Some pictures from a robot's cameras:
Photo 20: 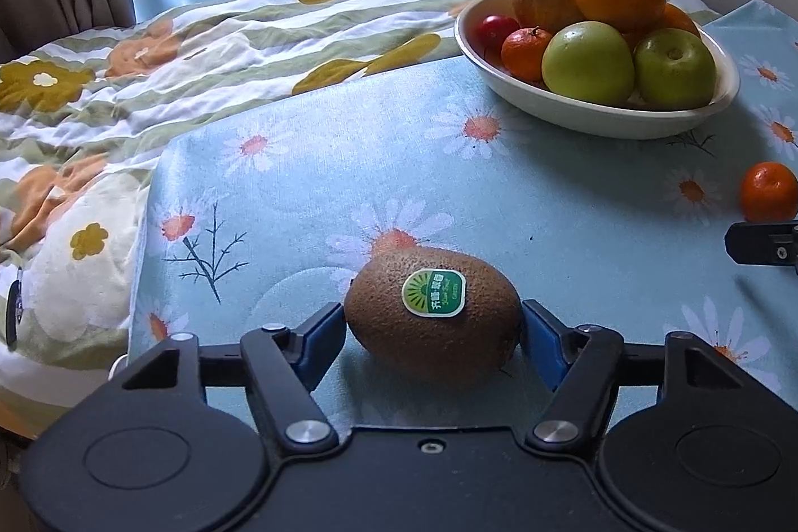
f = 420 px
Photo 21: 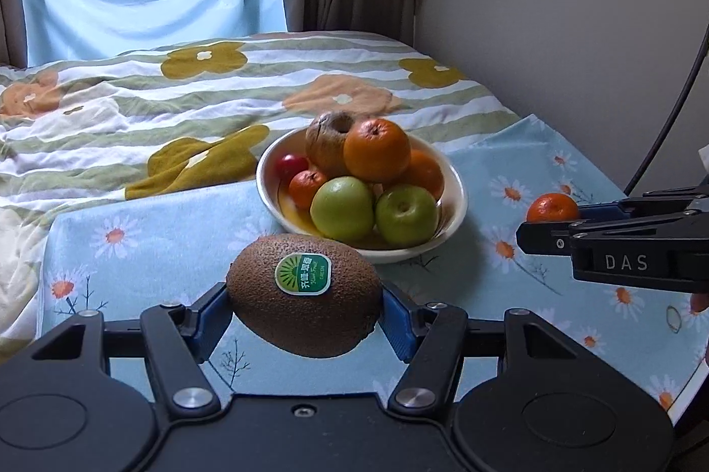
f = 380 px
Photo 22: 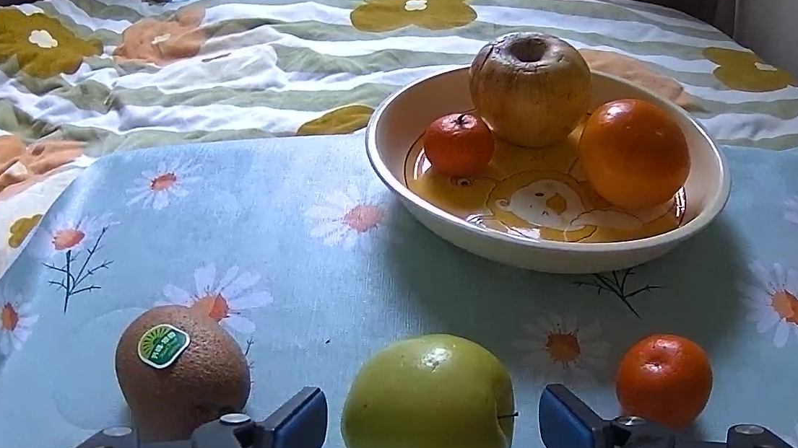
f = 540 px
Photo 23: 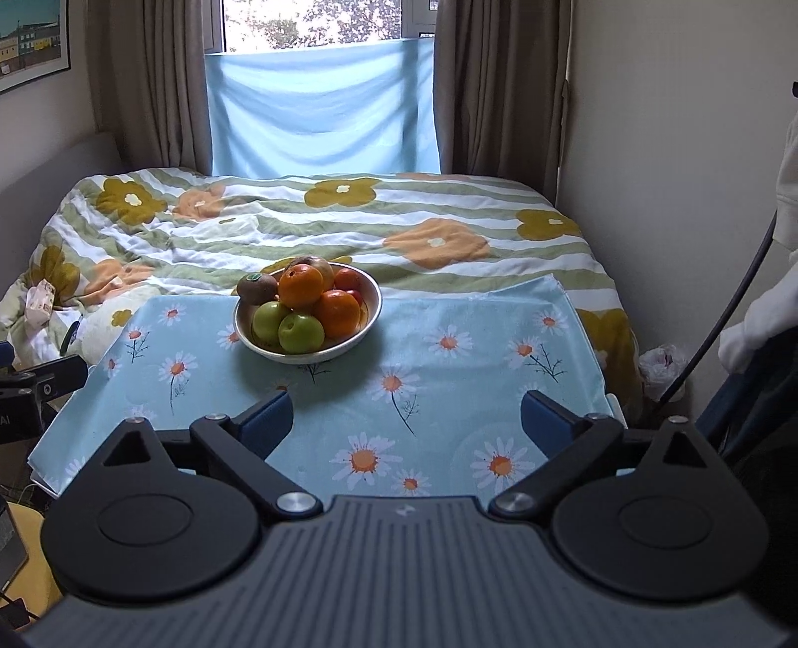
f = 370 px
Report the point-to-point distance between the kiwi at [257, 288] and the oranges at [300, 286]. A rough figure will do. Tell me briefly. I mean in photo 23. The estimated distance from the oranges at [300, 286] to the kiwi at [257, 288] is 8cm.
